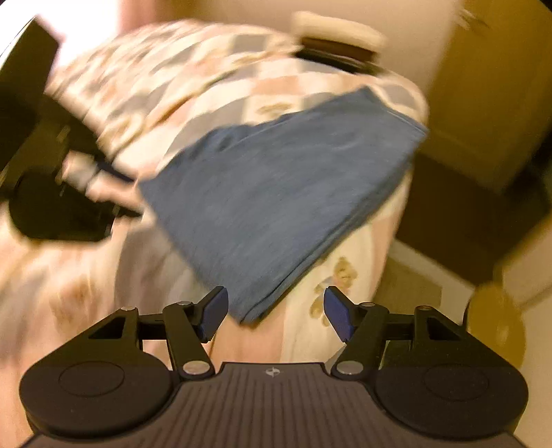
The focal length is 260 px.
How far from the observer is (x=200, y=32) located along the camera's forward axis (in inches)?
29.65

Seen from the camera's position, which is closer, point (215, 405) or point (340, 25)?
point (215, 405)

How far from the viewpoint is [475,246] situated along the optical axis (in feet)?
3.510

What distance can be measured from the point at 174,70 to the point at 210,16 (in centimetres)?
175.8

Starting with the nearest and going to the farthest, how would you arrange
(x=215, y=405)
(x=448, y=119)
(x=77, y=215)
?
(x=215, y=405) → (x=77, y=215) → (x=448, y=119)

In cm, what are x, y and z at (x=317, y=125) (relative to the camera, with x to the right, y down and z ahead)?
(6.7, -15.8, 39.4)

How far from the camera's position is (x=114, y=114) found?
460 millimetres

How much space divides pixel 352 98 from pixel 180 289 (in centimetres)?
44.2

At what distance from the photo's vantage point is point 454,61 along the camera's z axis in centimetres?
94.3

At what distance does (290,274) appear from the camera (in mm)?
253

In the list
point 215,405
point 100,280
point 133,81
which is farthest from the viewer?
point 133,81

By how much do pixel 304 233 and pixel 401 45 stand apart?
1720 millimetres

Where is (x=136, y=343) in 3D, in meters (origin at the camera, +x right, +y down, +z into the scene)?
(-0.040, 0.034, 0.060)

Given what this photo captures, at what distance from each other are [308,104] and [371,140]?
0.193m

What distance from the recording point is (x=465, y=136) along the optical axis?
4.040ft

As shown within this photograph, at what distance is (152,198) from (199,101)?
0.312 metres

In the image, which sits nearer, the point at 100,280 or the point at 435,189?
the point at 100,280

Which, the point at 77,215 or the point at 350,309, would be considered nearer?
the point at 350,309

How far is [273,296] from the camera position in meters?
0.237

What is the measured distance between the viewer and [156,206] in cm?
29.5

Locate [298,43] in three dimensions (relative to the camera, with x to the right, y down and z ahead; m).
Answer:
(0.074, -0.601, 0.709)

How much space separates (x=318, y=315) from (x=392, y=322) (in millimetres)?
172

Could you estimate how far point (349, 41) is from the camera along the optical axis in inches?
24.68
